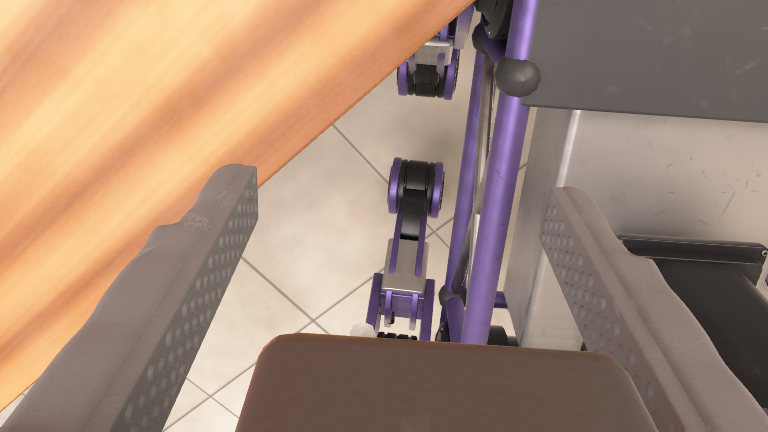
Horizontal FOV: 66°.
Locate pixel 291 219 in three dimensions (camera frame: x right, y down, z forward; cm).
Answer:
(-17.4, 0.7, 112.2)

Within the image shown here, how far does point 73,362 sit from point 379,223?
1.03 metres

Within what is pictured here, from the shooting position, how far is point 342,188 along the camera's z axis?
1.09 metres

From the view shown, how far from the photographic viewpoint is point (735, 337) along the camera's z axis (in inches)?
14.65

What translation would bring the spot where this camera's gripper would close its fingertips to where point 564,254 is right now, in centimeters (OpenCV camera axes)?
(3.9, 1.3, -2.3)

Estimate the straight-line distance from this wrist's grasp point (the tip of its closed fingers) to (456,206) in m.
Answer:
0.46

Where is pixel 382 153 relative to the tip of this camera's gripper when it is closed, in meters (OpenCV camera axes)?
(-0.008, -0.107, 0.890)

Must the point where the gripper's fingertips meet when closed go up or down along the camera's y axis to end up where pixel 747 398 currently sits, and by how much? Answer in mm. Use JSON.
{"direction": "down", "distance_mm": 32}

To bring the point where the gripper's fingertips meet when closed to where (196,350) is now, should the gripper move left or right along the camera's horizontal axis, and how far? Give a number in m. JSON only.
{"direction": "left", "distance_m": 0.042}

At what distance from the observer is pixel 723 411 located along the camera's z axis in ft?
0.29

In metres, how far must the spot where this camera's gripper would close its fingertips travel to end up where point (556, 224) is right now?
0.04

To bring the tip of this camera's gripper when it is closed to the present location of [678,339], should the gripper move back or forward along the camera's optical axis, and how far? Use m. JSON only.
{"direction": "back", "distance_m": 0.064}

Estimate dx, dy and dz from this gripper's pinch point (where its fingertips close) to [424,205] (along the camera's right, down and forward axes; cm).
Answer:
(4.6, -0.9, 57.6)

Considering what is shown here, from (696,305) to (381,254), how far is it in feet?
2.56

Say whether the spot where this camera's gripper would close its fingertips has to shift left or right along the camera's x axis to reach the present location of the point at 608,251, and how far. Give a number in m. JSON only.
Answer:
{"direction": "right", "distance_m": 0.045}

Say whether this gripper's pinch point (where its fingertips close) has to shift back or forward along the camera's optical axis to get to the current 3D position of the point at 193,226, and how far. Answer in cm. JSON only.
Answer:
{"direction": "back", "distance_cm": 4.0}

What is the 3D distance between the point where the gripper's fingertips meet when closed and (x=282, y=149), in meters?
0.12

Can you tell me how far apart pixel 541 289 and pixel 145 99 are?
38.3 centimetres

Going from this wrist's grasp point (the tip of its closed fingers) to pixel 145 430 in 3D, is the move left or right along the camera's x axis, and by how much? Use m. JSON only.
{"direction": "left", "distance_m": 0.042}

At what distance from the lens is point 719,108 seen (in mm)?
421
